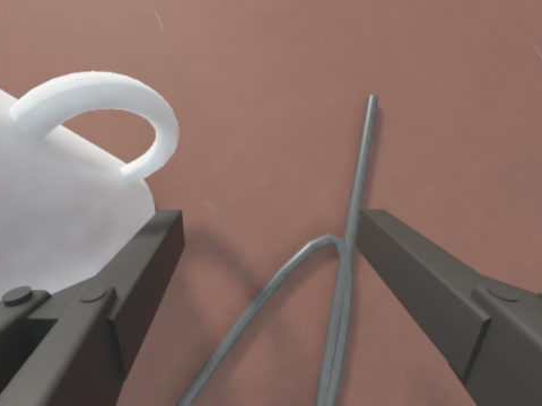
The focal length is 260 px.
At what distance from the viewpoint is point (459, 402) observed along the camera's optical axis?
0.154m

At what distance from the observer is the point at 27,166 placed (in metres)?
0.062

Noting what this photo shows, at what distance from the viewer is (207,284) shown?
149 mm

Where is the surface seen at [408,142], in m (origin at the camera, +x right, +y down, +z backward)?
(0.082, -0.036, -0.171)

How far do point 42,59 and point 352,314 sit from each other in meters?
0.250

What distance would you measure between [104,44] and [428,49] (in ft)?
0.687

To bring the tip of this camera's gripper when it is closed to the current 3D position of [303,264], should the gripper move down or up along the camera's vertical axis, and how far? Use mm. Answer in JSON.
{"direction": "down", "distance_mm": 25}

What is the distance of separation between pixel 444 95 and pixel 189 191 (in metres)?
0.169

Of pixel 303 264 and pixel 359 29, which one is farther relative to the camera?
pixel 359 29

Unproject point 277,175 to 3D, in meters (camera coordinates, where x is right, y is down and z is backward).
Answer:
(0.002, -0.016, -0.161)

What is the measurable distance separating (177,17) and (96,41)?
0.056m

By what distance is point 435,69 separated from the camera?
0.179 meters

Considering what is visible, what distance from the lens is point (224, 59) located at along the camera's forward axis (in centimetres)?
16.8

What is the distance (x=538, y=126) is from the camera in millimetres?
179

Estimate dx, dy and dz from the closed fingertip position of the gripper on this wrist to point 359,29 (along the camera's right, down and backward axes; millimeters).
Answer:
(57, -123, -71)

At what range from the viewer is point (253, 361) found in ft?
0.480

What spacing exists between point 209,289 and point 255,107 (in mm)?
114

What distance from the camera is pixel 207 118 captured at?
0.532ft

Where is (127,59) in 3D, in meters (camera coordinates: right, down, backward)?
(-0.095, -0.093, -0.163)

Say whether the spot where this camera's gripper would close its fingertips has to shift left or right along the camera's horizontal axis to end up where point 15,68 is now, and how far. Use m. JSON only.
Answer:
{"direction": "left", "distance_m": 0.166}

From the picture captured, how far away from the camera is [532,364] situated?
1.86 inches
